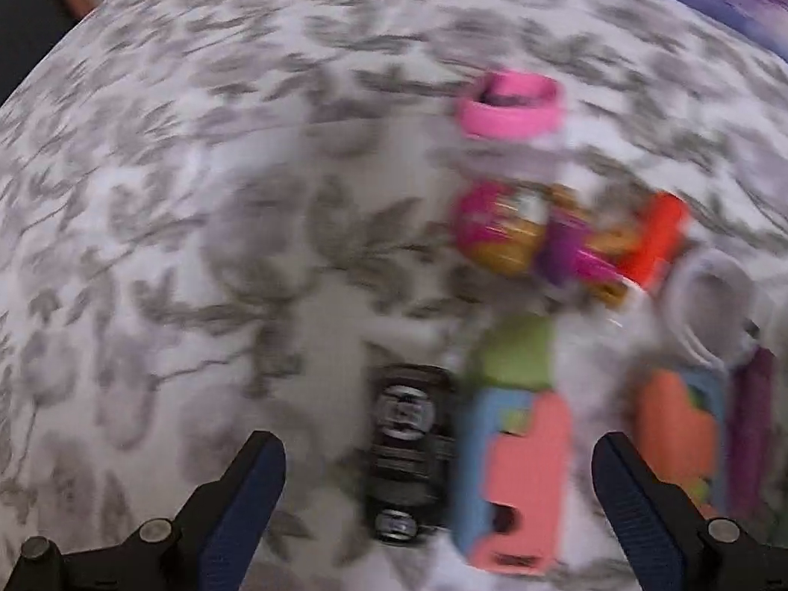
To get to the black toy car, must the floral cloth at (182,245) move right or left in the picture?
right
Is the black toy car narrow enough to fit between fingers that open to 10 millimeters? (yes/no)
no
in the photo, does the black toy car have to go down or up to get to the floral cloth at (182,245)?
up
